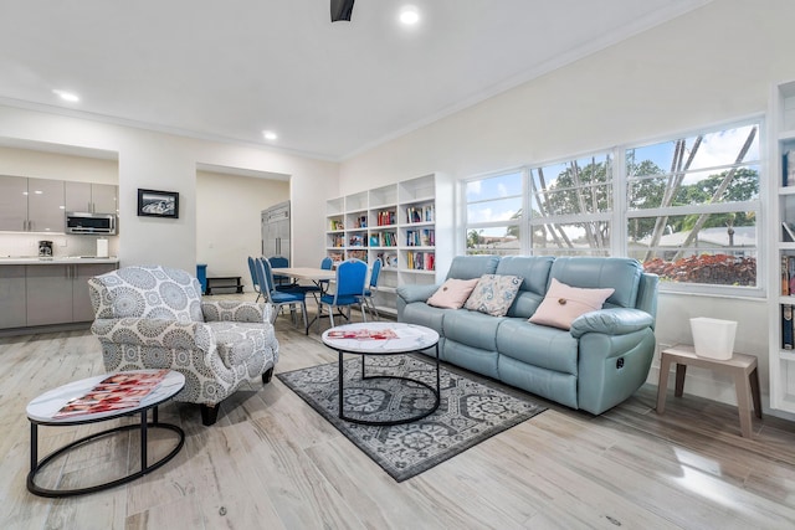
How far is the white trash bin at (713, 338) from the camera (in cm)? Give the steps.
Edges: (690, 325), (737, 325)
True span ≈ 28.1 cm
Apparent span = 737 − 690 = 47 px
Focal length ≈ 350 px
Distance = focal length × true span / apparent span = 350 × 28.1 / 47 = 209.3 cm
